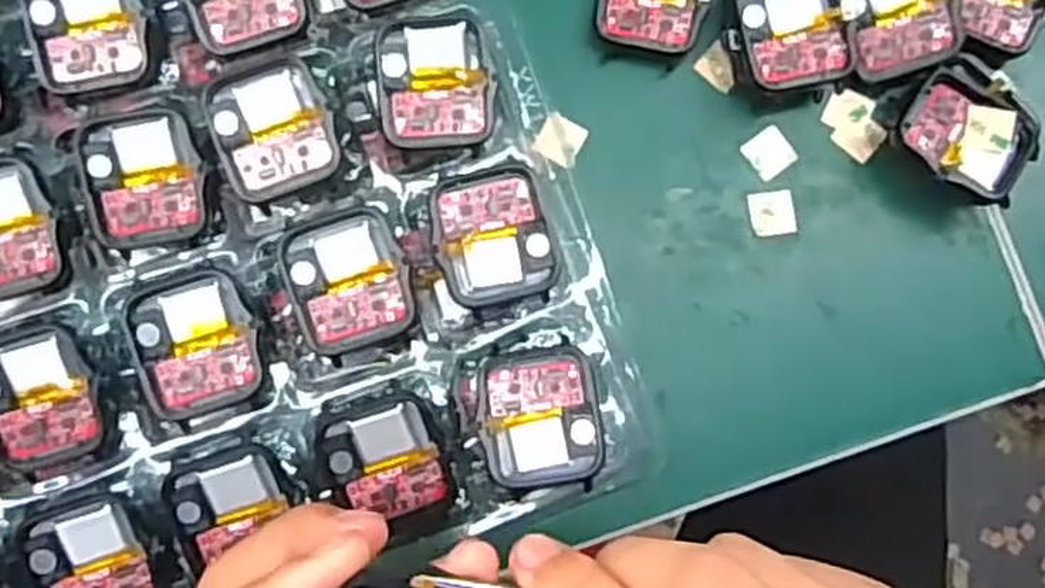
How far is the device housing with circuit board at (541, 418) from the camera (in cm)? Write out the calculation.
Opposite edges: (540, 349), (540, 488)
Real size ≈ 4.5 cm
Size in pixels = 488 - 349 = 139 px
Focal length ≈ 920 px
Distance from the camera = focal length * real size / size in pixels = 920 * 4.5 / 139 = 29.8 cm
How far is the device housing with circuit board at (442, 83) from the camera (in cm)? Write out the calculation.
Opposite edges: (434, 18), (434, 148)
Real size ≈ 4.3 cm
Size in pixels = 148 - 18 = 130 px
Distance from the camera = focal length * real size / size in pixels = 920 * 4.3 / 130 = 30.4 cm
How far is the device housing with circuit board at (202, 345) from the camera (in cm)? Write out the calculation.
Opposite edges: (176, 281), (217, 410)
Real size ≈ 4.3 cm
Size in pixels = sqrt((217 - 176)^2 + (410 - 281)^2) = 135 px
Distance from the camera = focal length * real size / size in pixels = 920 * 4.3 / 135 = 29.3 cm
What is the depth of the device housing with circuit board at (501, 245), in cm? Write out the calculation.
Opposite edges: (470, 174), (504, 303)
Real size ≈ 4.3 cm
Size in pixels = sqrt((504 - 470)^2 + (303 - 174)^2) = 133 px
Distance from the camera = focal length * real size / size in pixels = 920 * 4.3 / 133 = 29.7 cm
